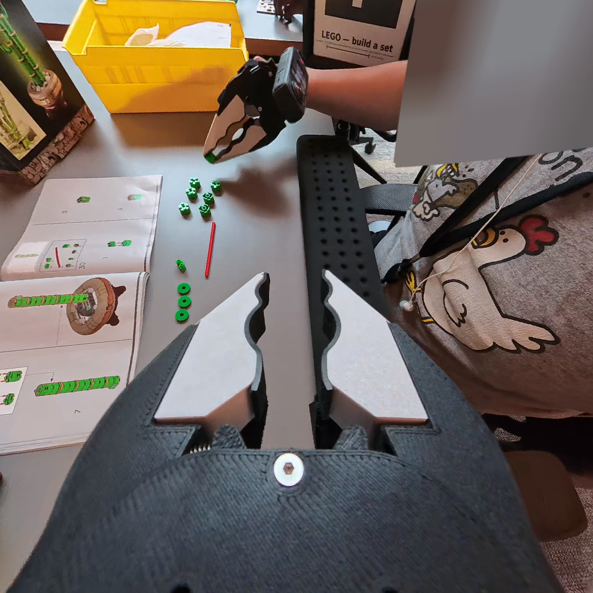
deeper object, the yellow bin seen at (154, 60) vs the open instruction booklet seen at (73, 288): The yellow bin.
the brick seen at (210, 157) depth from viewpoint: 15.9 inches.
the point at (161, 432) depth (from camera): 2.4 inches.
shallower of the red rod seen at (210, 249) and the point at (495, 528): The point at (495, 528).
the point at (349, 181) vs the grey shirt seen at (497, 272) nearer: The grey shirt seen at (497, 272).
